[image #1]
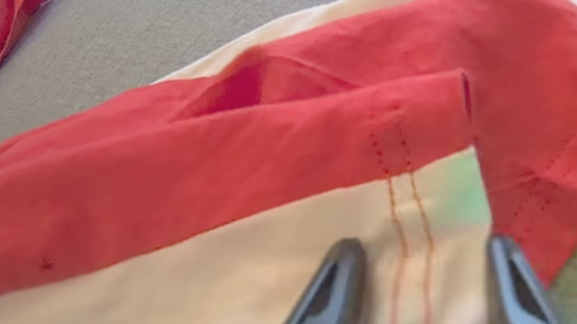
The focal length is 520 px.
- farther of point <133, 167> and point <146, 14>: point <146, 14>
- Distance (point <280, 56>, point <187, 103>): 3.7 cm
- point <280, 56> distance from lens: 17.3 cm
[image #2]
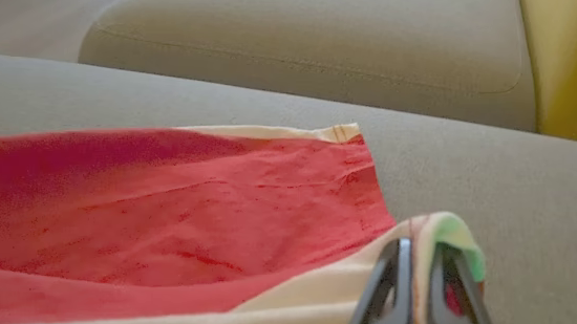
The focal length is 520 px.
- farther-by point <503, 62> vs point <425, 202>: 29.8 cm
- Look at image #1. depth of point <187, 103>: 18.8 cm
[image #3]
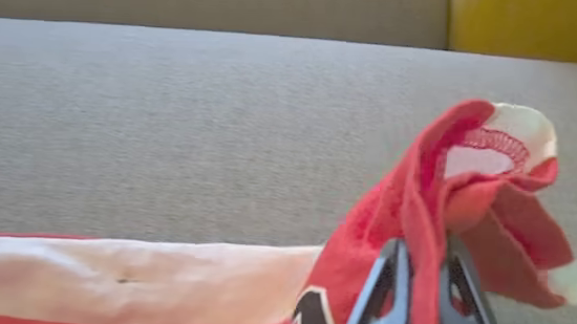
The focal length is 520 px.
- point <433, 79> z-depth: 32.9 cm
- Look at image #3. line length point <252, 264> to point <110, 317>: 5.1 cm
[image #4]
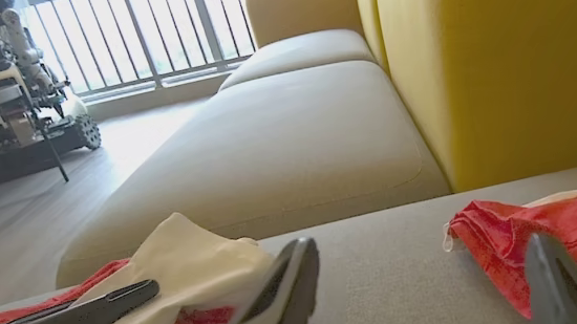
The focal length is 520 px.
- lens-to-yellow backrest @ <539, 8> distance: 55.3 cm
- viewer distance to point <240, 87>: 164.6 cm
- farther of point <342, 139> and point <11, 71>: point <11, 71>
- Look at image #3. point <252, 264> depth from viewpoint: 21.5 cm
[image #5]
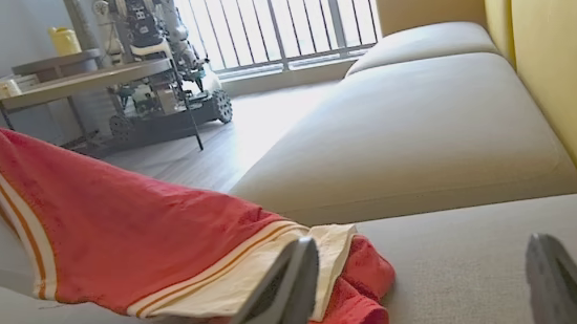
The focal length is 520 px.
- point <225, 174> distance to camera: 228.9 cm
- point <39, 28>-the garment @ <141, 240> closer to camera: the garment @ <141, 240>
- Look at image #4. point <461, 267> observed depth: 37.2 cm
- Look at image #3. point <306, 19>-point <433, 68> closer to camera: point <433, 68>
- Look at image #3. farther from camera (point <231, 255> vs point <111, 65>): point <111, 65>
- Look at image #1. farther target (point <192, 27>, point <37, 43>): point <37, 43>
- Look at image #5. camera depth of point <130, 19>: 310.5 cm
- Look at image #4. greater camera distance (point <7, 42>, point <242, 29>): point <242, 29>
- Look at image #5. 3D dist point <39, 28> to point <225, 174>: 196.7 cm
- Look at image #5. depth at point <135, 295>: 40.9 cm
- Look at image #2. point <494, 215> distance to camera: 30.5 cm
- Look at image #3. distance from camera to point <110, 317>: 20.4 cm
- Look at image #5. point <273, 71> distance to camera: 409.8 cm
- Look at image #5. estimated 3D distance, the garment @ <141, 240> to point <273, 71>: 373.5 cm
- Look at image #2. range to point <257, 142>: 36.6 cm
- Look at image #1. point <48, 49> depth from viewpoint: 37.5 cm
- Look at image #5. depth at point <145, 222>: 44.3 cm
